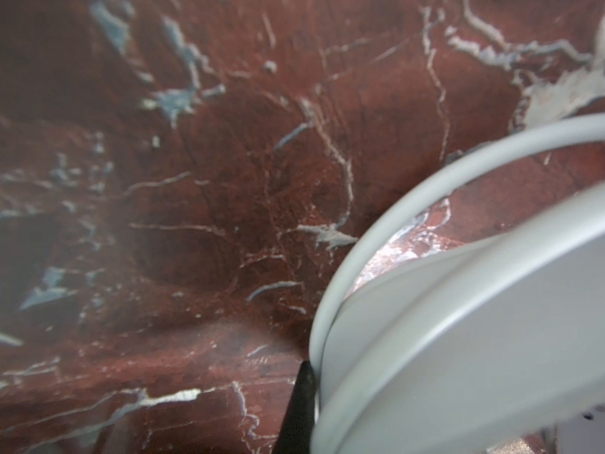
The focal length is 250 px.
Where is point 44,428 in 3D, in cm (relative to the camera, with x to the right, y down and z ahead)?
(-9.2, 6.8, 9.9)

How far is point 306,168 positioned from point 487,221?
68 millimetres

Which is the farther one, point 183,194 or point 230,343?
point 230,343

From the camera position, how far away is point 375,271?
3.44 inches

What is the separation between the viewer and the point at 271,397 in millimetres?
111

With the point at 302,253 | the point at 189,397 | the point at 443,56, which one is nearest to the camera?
the point at 443,56

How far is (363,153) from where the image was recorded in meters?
0.069

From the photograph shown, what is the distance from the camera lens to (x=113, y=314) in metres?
0.081

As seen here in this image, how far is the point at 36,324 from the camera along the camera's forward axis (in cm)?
7.8

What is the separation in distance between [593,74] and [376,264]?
0.264 ft

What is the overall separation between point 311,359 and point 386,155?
2.57 inches

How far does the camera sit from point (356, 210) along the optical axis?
76mm

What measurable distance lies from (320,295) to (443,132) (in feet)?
0.200

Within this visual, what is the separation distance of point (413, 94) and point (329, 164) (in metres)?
0.027

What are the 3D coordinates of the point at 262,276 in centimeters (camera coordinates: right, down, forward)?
(-1.2, 1.5, 8.2)

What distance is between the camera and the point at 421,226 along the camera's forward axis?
82mm

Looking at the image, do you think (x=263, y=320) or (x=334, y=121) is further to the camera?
(x=263, y=320)

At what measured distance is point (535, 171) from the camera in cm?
7.9

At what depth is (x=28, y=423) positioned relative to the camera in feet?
0.315

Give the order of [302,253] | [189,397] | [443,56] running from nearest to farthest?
[443,56]
[302,253]
[189,397]

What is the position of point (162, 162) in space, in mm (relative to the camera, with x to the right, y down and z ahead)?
(-33, -14, 63)

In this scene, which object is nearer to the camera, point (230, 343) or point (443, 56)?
point (443, 56)

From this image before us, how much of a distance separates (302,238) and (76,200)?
0.185ft
